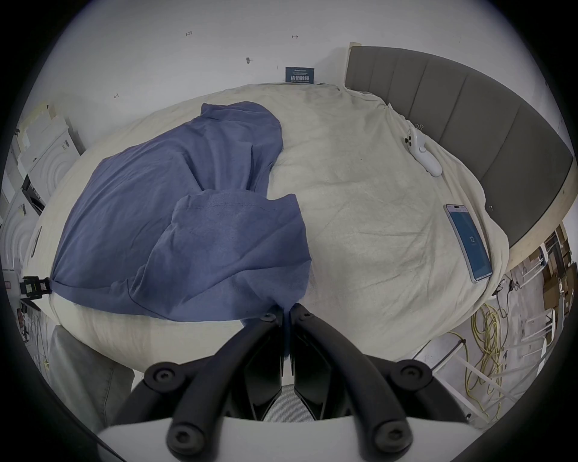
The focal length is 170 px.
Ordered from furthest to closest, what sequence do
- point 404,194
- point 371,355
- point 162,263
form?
point 404,194 > point 162,263 > point 371,355

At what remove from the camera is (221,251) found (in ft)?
0.507

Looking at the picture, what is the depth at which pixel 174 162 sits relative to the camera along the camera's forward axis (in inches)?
10.25

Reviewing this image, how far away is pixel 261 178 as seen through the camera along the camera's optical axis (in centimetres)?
24.1

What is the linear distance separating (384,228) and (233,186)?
0.682ft

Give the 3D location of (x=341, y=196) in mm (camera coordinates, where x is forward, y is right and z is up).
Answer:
(227, 72, 48)

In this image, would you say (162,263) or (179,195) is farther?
(179,195)

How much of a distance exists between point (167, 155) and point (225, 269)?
305 mm

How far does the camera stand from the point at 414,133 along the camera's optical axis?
27.3 cm

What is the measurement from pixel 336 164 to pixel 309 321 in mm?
255

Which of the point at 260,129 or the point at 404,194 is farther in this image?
the point at 260,129

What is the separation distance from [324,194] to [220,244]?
0.492 ft

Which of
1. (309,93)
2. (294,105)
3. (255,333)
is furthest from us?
(309,93)

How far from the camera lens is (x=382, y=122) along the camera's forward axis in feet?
1.202

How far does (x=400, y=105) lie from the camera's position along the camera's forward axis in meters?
0.394

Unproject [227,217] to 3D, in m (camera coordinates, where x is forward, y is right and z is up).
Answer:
(0.171, -0.064, 0.015)

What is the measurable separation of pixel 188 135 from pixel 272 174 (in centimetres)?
24.8

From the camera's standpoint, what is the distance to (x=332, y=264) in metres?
0.177

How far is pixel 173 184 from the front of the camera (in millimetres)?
233

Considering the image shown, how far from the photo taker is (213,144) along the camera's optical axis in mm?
275

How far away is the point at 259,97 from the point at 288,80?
1.715 feet

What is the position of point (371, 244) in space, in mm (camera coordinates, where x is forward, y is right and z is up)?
(188, 97, -16)
